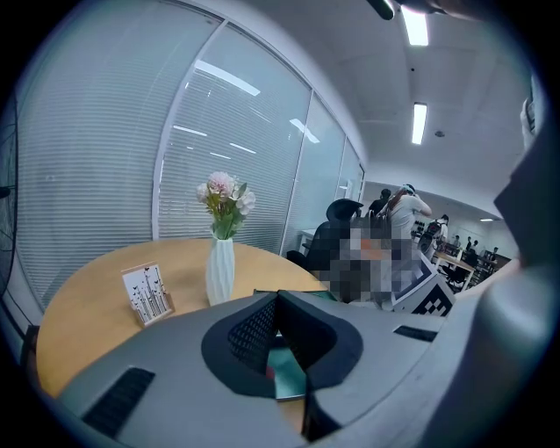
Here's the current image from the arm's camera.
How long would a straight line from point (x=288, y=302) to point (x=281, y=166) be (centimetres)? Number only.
122.8
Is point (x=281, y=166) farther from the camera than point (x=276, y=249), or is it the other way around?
point (x=276, y=249)
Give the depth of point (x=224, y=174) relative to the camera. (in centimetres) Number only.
27.6
